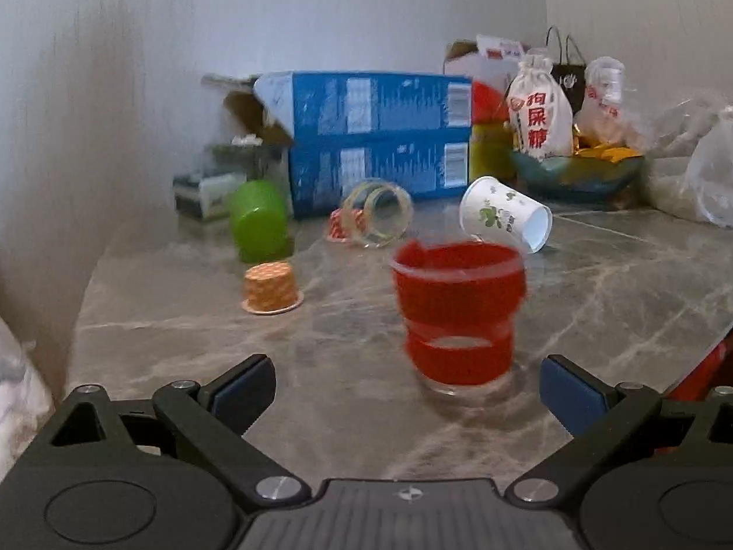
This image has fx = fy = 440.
Input: To move the view from the white paper cup @ x=504, y=212 over to the green cup @ x=259, y=219, should the frame pan right or left?
Output: left
Input: If a strip of tape covers one side edge of the picture far enough to hide the white paper cup @ x=504, y=212 but not the green cup @ x=259, y=219, which edge is it on: left or right?
Output: right
Input: If you cut the photo vertically between the small orange cup @ x=271, y=288 and the red cup @ x=457, y=313, would the red cup @ x=457, y=313 be on the left-hand piece?
Output: no
Input: Measuring each object's horizontal distance from the right edge of the image, which is farther, the red cup @ x=457, y=313 or the small orange cup @ x=271, y=288?
Output: the small orange cup
Input: A rangefinder aimed at the red cup @ x=457, y=313 accidentally measured the green cup @ x=259, y=219 instead. Is the resulting reading for the red cup @ x=457, y=313 too high or too low?
Output: too high
